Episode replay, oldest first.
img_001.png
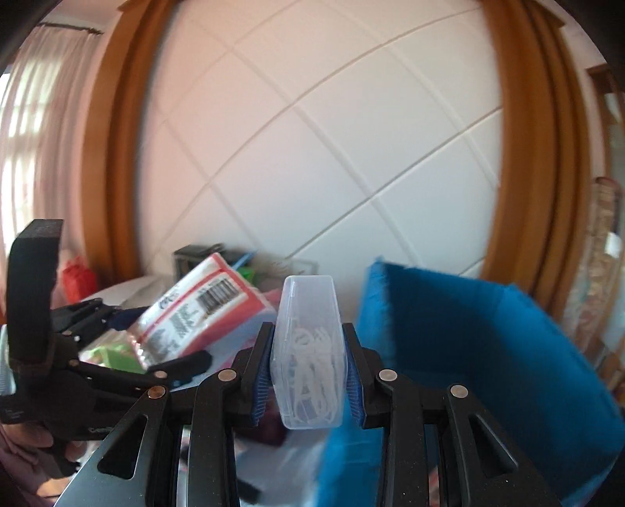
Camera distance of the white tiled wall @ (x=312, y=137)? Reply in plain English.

The white tiled wall @ (x=312, y=137) has a depth from the camera of 687 mm.

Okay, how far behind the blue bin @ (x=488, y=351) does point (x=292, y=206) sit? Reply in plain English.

Measured from the camera, point (x=292, y=206) sits behind the blue bin @ (x=488, y=351) by 300 mm.

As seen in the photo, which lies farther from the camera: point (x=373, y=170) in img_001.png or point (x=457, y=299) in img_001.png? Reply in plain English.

Out of point (x=373, y=170) in img_001.png and point (x=457, y=299) in img_001.png, the one further from the camera is point (x=373, y=170) in img_001.png.

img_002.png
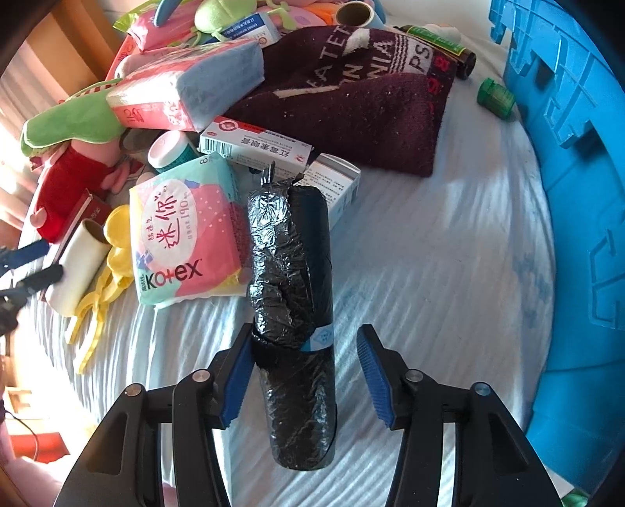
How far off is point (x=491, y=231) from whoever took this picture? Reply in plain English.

Point (x=491, y=231) appears at a camera distance of 148 mm.

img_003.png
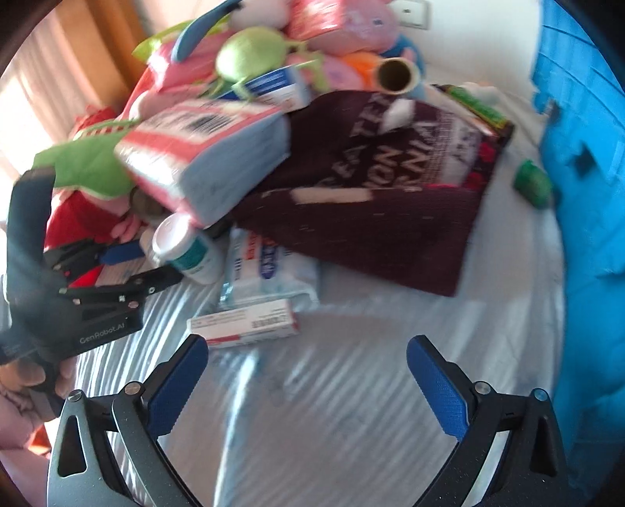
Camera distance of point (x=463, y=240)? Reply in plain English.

In camera coordinates, point (x=463, y=240) has a depth of 119 mm.

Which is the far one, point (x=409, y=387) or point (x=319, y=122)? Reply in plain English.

Given point (x=409, y=387) and point (x=319, y=122), the farther one from the lens is point (x=319, y=122).

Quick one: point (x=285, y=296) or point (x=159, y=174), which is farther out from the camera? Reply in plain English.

Of point (x=159, y=174) and point (x=285, y=296), the one sitting further away is point (x=285, y=296).

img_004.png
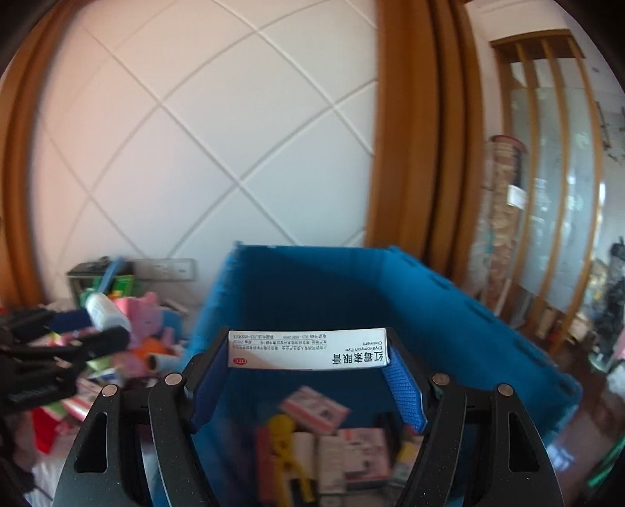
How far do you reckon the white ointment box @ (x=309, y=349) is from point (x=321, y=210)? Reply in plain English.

The white ointment box @ (x=309, y=349) and point (x=321, y=210) are 701 mm apart.

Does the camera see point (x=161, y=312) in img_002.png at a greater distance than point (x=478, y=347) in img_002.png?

yes

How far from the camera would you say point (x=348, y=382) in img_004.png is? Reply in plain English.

The camera is separated from point (x=348, y=382) in img_004.png by 500 mm.

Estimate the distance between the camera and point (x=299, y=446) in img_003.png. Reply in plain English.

Point (x=299, y=446) in img_003.png lies at roughly 129 mm from the camera.

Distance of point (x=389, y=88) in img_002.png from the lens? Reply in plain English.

The estimated depth of point (x=389, y=88) in img_002.png from the camera is 118 mm.

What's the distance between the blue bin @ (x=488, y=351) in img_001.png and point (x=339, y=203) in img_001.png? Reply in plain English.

A straight line from the blue bin @ (x=488, y=351) in img_001.png to point (x=339, y=203) in img_001.png would be 625 mm long.

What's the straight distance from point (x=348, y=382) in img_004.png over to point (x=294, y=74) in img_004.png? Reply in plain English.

The straight-line distance between point (x=348, y=382) in img_004.png and point (x=294, y=74) in img_004.png is 885 mm.

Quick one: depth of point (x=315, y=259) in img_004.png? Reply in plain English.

Relative to the camera, point (x=315, y=259) in img_004.png sits at a depth of 561 mm.

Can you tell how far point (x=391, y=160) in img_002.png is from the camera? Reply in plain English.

The image puts point (x=391, y=160) in img_002.png at a depth of 159 mm.

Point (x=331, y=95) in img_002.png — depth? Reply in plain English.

Measured from the camera, point (x=331, y=95) in img_002.png is 130 mm away.

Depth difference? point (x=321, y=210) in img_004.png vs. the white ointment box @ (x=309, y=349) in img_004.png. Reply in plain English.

Seen from the camera, point (x=321, y=210) in img_004.png lies further off than the white ointment box @ (x=309, y=349) in img_004.png by about 665 mm.

